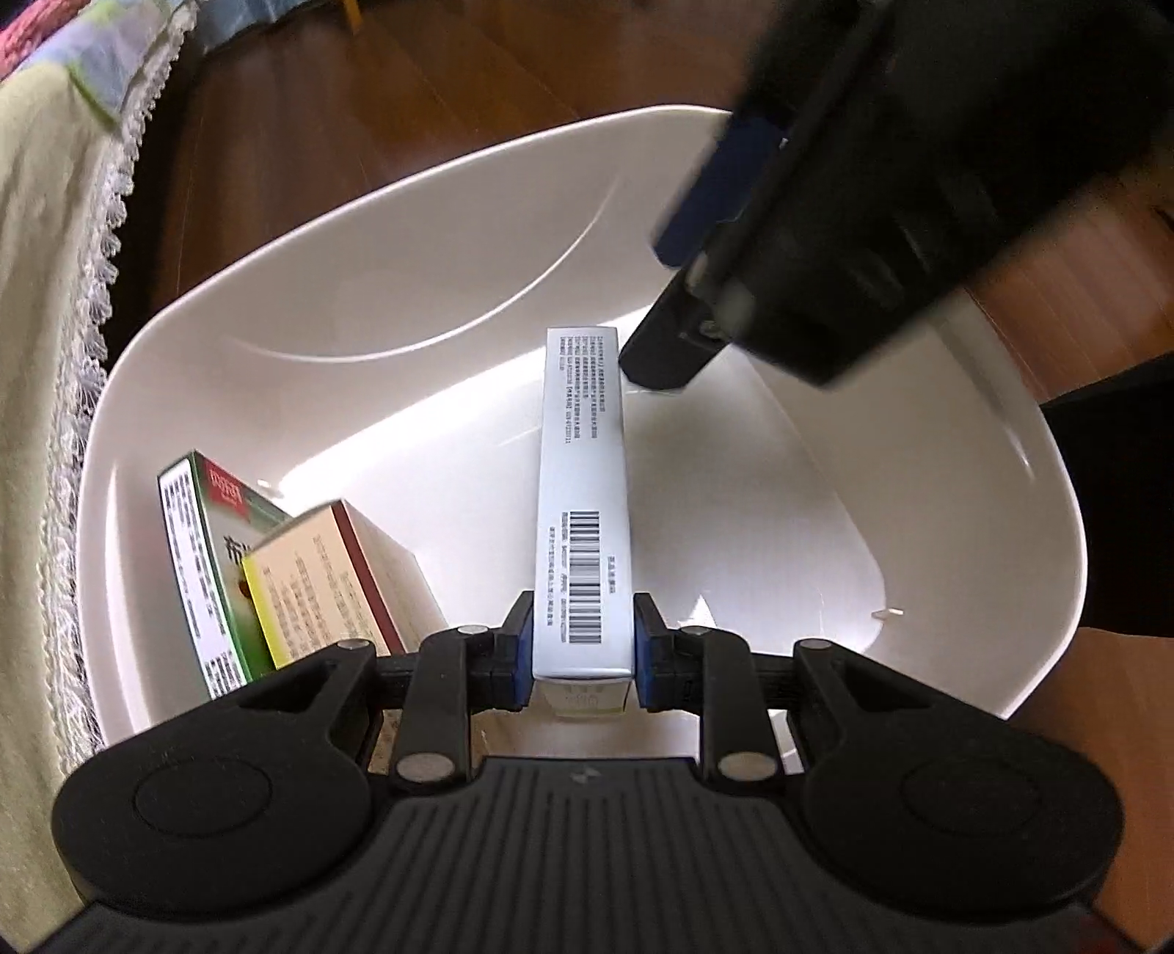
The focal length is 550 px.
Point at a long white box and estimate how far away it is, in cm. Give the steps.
Location: (585, 538)
Opposite edges: (537, 521), (628, 521)
Apparent size = 628 - 537 = 91 px
Physical size ≈ 2.3 cm
Depth = focal length · physical size / apparent size = 550 · 2.3 / 91 = 13.9 cm
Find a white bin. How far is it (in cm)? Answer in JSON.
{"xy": [365, 359], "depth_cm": 21.3}
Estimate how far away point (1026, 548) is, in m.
0.15
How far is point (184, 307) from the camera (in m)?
0.14
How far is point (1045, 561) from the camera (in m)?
0.15
